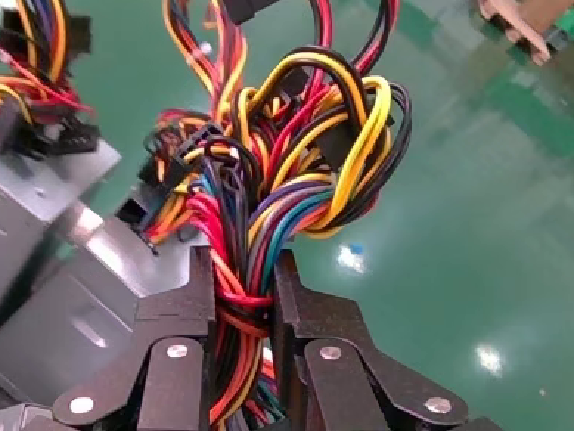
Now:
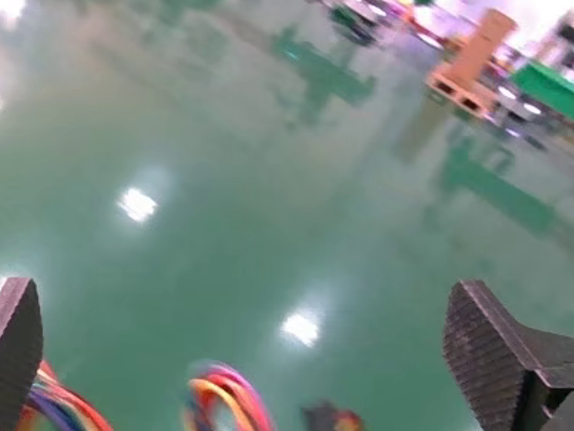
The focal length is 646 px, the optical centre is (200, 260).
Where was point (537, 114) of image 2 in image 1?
out of view
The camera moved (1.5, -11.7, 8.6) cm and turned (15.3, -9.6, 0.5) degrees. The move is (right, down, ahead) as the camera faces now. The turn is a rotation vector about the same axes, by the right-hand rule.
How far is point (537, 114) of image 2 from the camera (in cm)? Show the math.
Match in image 1: out of view, so can't triangulate
Depth by eye ≈ 439.1 cm
